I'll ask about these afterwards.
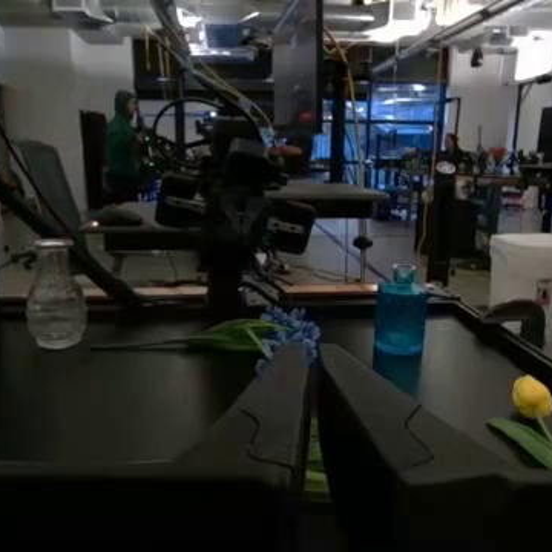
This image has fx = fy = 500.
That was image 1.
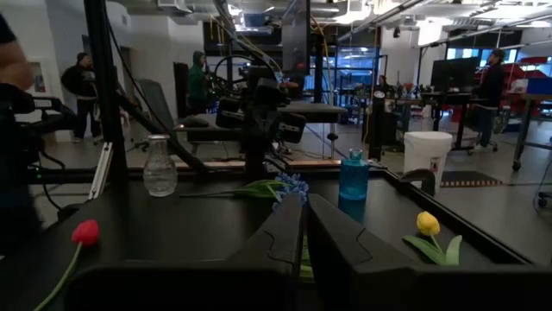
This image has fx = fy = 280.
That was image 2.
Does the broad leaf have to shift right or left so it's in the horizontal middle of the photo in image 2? Left
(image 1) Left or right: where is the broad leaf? Right
